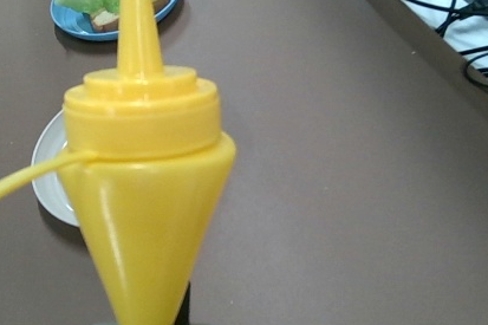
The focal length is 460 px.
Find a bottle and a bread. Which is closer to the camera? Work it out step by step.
Bottle: at (144, 197), depth ≈ 9.8 cm
Bread: at (103, 20), depth ≈ 63.8 cm
Depths: 9.8 < 63.8
Answer: bottle
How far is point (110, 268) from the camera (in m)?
0.10
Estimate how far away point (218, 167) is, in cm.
10.3
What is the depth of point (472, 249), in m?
0.39
